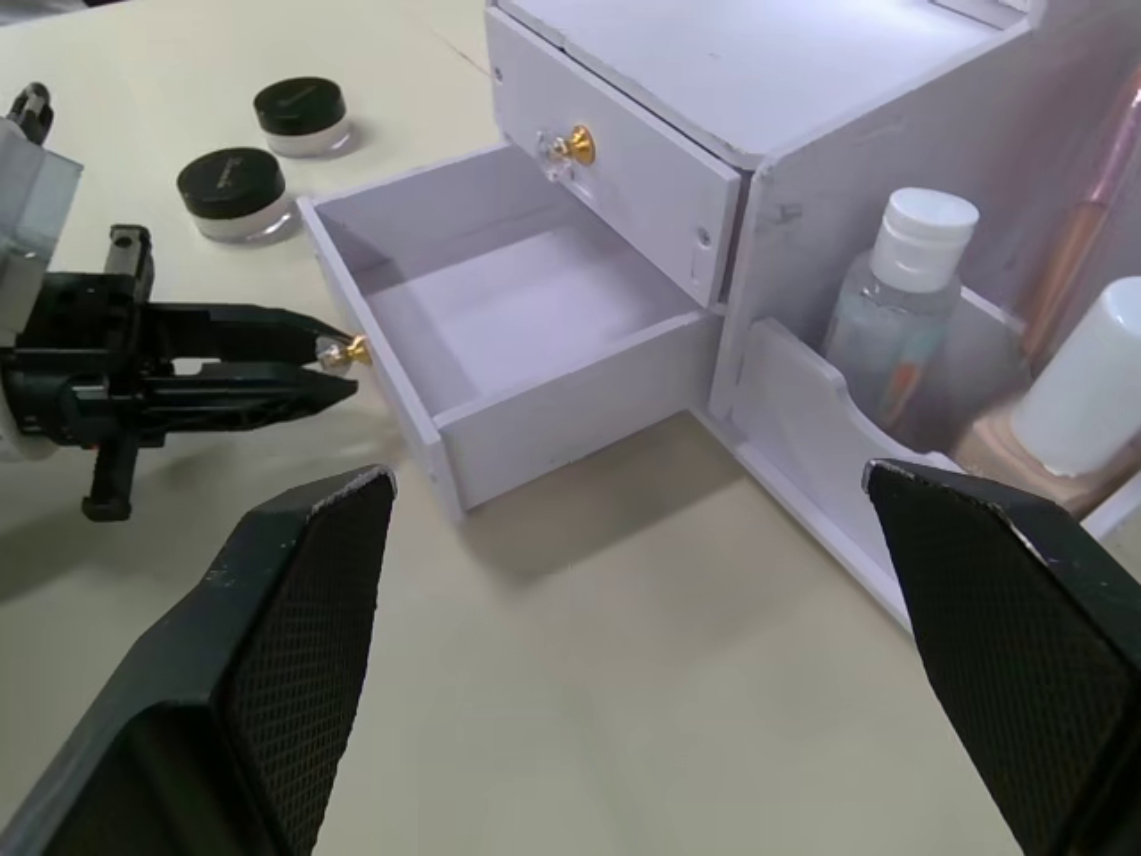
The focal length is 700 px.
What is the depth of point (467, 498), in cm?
24.6
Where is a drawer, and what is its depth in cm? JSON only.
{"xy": [532, 343], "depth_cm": 29.8}
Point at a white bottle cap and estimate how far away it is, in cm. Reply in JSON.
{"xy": [929, 223], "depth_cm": 17.5}
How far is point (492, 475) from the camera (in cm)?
24.3
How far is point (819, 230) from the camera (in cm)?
21.1
